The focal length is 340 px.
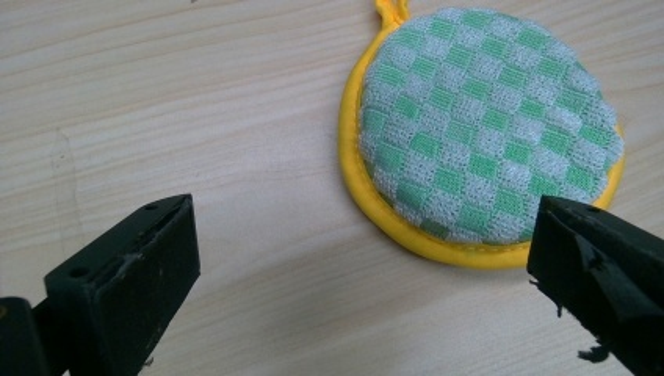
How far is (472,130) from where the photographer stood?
13.2cm

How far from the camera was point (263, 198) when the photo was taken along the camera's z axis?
0.514 ft

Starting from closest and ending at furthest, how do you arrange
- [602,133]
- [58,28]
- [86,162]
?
1. [602,133]
2. [86,162]
3. [58,28]

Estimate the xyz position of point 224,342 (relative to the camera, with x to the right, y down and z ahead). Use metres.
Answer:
(-0.044, 0.063, 0.139)

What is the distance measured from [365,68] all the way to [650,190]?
0.483 ft

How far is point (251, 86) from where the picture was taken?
0.570 feet

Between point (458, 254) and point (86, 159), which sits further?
point (86, 159)

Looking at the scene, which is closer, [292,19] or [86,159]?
[86,159]

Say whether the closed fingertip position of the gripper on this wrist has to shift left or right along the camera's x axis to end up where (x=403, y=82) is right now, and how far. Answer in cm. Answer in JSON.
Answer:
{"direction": "right", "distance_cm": 1.9}

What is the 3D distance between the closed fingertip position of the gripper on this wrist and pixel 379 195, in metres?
0.030

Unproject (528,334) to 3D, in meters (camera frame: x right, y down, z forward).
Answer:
(0.082, 0.061, 0.142)

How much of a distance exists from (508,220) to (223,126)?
0.436 ft

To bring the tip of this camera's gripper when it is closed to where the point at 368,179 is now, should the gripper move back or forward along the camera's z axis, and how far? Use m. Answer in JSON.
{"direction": "forward", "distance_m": 0.030}

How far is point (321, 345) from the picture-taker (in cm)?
13.9

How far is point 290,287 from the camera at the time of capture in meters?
0.145

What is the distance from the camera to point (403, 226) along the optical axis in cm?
14.0

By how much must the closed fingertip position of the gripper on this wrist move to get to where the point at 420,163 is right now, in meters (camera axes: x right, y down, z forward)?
(0.024, -0.017, 0.015)

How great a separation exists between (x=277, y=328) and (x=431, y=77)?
0.121m

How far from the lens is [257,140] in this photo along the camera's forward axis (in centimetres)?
16.5

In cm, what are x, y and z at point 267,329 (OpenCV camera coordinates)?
(-2.7, 5.9, 14.0)

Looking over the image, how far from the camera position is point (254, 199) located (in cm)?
15.6

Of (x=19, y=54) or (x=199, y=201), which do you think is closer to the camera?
(x=199, y=201)

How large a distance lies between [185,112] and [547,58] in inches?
6.53

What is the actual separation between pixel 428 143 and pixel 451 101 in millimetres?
21

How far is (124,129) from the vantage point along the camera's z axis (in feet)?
0.545

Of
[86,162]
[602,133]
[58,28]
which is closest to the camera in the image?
[602,133]

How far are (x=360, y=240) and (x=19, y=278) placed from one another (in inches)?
5.85
